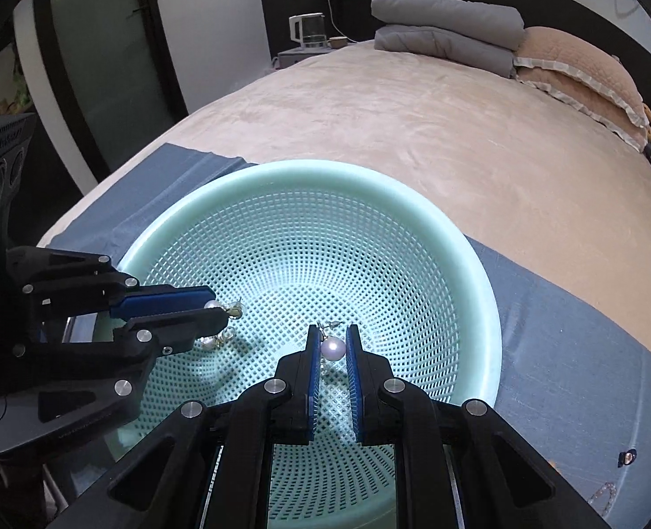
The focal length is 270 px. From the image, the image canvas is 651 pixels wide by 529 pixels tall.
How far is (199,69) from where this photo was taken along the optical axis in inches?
47.73

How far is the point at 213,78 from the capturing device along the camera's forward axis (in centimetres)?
132.6

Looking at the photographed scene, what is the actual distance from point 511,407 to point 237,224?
0.231 metres

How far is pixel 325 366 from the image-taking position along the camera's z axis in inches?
6.36

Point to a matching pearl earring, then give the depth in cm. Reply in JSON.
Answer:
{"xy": [333, 349], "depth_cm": 11.1}

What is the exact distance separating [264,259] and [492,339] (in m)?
0.166

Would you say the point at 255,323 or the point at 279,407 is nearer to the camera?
the point at 279,407

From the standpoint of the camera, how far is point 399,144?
0.315 m

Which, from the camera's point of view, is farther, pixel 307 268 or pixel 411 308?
pixel 307 268

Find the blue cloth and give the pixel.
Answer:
[571,326]

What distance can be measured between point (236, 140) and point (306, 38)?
1312 millimetres

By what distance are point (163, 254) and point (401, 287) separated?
15.6 centimetres

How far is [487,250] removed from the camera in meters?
0.204

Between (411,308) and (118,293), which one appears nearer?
(118,293)

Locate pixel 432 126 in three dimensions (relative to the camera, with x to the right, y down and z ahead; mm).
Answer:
(160, -208, 347)

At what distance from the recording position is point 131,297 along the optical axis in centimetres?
10.6

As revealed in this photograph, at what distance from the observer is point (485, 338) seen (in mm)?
88

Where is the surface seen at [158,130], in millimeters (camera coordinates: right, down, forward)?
(-992, -797, 1239)

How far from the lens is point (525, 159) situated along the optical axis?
29.5cm
